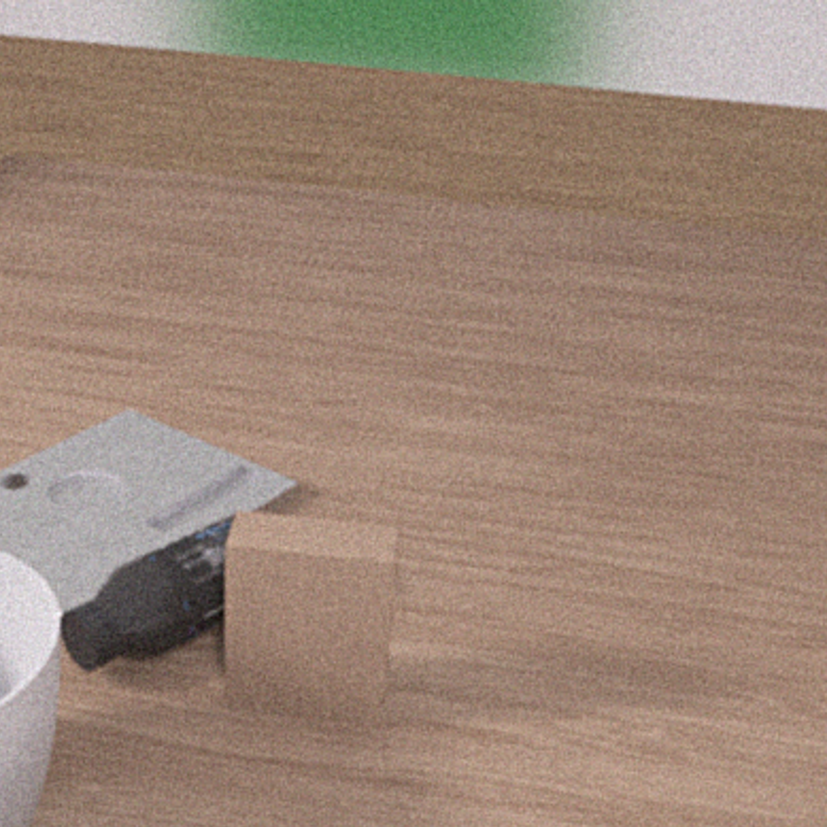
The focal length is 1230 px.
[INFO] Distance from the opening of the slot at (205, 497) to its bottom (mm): 5
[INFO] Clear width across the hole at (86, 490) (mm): 44
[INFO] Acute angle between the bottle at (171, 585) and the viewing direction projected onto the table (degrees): 39
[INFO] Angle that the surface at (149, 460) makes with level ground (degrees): 0
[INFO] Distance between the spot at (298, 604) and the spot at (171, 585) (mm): 74
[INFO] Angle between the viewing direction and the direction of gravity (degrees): 63
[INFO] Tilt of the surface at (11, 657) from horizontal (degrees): 80
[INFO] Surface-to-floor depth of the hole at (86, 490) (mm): 3
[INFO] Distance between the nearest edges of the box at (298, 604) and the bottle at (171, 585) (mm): 19
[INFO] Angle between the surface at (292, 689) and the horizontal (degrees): 90
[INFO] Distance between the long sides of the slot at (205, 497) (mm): 16
